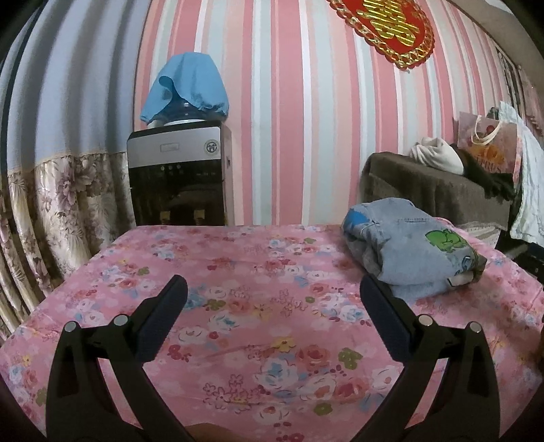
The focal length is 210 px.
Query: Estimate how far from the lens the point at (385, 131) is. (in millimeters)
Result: 905 mm
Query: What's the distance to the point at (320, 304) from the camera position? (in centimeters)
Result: 26.0 cm
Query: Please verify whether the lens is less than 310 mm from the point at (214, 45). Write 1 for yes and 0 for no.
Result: 0
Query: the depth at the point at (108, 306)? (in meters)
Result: 0.218 m
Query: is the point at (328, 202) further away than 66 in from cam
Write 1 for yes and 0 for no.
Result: 0
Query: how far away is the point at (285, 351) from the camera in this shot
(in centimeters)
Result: 18.9 cm
